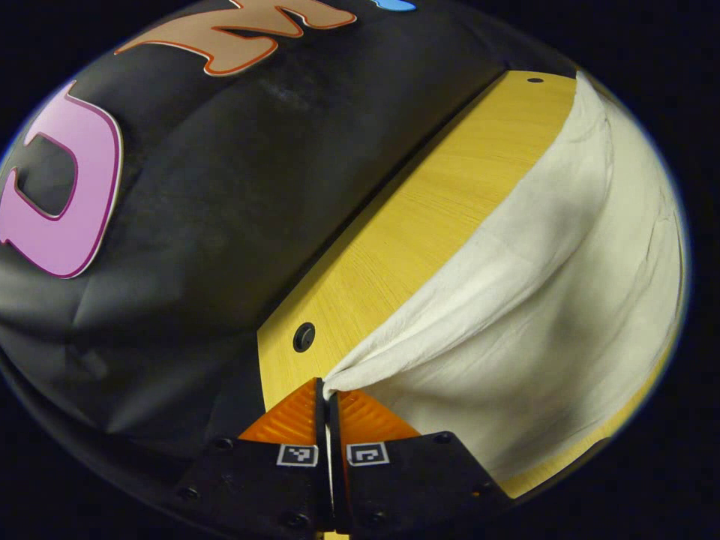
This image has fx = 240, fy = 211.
nearest pick (the surface at (478, 199), the surface at (285, 390)):
surface at (478, 199)
which farther the surface at (275, 422) vs the surface at (426, 161):
surface at (426, 161)
camera-nearest of the surface at (511, 382) and the surface at (482, 117):
surface at (511, 382)
spatial distance the surface at (285, 390) to the surface at (482, 117) (meters):
0.632
